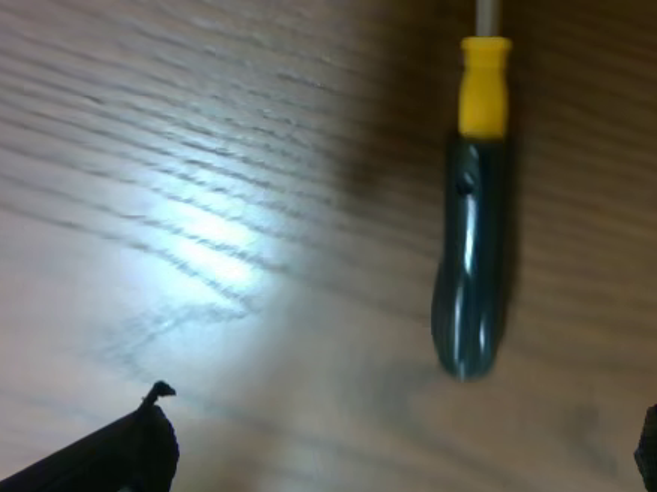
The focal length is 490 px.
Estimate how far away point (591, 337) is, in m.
0.169
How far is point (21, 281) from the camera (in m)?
0.157
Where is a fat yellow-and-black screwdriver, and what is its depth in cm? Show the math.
Position in the image: (469, 308)
Edges: (446, 186), (509, 192)
Apparent size = √((509 − 446)² + (192 − 186)²) = 63 px
Real size ≈ 1.7 cm
Depth = focal length × real size ÷ apparent size = 490 × 1.7 ÷ 63 = 13.2 cm
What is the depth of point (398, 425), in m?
0.187
